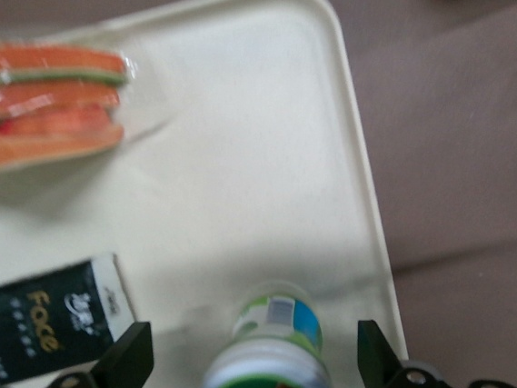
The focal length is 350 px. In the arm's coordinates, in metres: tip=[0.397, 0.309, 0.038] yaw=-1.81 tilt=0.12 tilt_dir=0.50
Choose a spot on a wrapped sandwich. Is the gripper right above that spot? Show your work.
Wrapped sandwich: at (53, 104)
Spot straight below the gripper: (258, 324)
Gap right in the picture ≈ -0.094 m
Gap up in the picture ≈ 0.101 m
Picture right, in the arm's axes = (cos(yaw), sin(yaw)) = (cos(-1.81), sin(-1.81)) = (-0.237, -0.972)
Picture up, in the arm's axes = (-sin(yaw), cos(yaw)) = (0.972, -0.237)
Move = gap right × picture right + gap up × picture up = -0.094 × (-0.237, -0.972) + 0.101 × (0.972, -0.237) = (0.120, 0.067) m
Target = tip + move = (0.397, 0.309) + (0.120, 0.067) = (0.517, 0.376) m
Length of the move = √(0.120² + 0.067²) = 0.137 m
Lined up (within 0.02 m)? 0.137 ≥ 0.02, so no
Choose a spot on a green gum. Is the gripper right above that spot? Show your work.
Green gum: at (271, 363)
Spot straight below the gripper: (258, 324)
Gap right in the picture ≈ 0.009 m
Gap up in the picture ≈ 0.000 m
Picture right, in the arm's axes = (cos(yaw), sin(yaw)) = (cos(-1.81), sin(-1.81)) = (-0.237, -0.972)
Picture up, in the arm's axes = (-sin(yaw), cos(yaw)) = (0.972, -0.237)
Move = gap right × picture right + gap up × picture up = 0.009 × (-0.237, -0.972) + 0.000 × (0.972, -0.237) = (-0.002, -0.009) m
Target = tip + move = (0.397, 0.309) + (-0.002, -0.009) = (0.395, 0.300) m
Length of the move = √((-0.002)² + (-0.009)²) = 0.009 m
Lined up (within 0.02 m)? 0.009 < 0.02, so yes
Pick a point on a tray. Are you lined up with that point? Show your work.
Tray: at (258, 148)
Spot straight below the gripper: (258, 324)
Gap right in the picture ≈ -0.005 m
Gap up in the picture ≈ 0.083 m
Picture right, in the arm's axes = (cos(yaw), sin(yaw)) = (cos(-1.81), sin(-1.81)) = (-0.237, -0.972)
Picture up, in the arm's axes = (-sin(yaw), cos(yaw)) = (0.972, -0.237)
Move = gap right × picture right + gap up × picture up = -0.005 × (-0.237, -0.972) + 0.083 × (0.972, -0.237) = (0.082, -0.015) m
Target = tip + move = (0.397, 0.309) + (0.082, -0.015) = (0.479, 0.294) m
Length of the move = √(0.082² + (-0.015)²) = 0.083 m
Lined up (within 0.02 m)? 0.083 ≥ 0.02, so no
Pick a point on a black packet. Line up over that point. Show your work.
Black packet: at (53, 318)
Spot straight below the gripper: (258, 324)
Gap right in the picture ≈ -0.110 m
Gap up in the picture ≈ -0.005 m
Picture right, in the arm's axes = (cos(yaw), sin(yaw)) = (cos(-1.81), sin(-1.81)) = (-0.237, -0.972)
Picture up, in the arm's axes = (-sin(yaw), cos(yaw)) = (0.972, -0.237)
Move = gap right × picture right + gap up × picture up = -0.110 × (-0.237, -0.972) + (-0.005) × (0.972, -0.237) = (0.021, 0.108) m
Target = tip + move = (0.397, 0.309) + (0.021, 0.108) = (0.418, 0.417) m
Length of the move = √(0.021² + 0.108²) = 0.110 m
Lined up before the move (within 0.02 m)? 0.110 ≥ 0.02, so no
